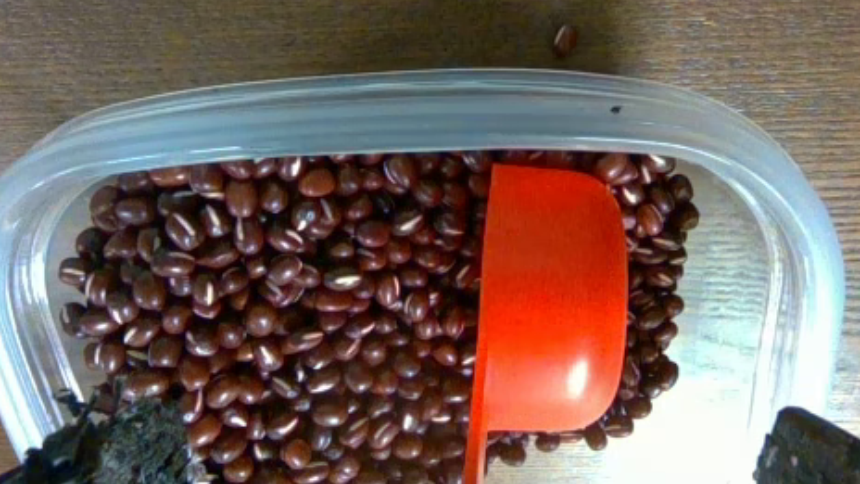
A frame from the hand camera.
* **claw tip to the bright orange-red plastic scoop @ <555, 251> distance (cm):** 4
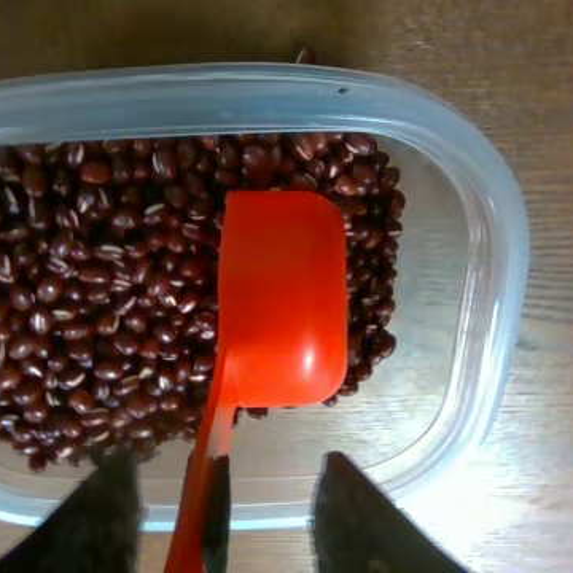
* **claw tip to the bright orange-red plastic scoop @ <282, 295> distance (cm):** 4
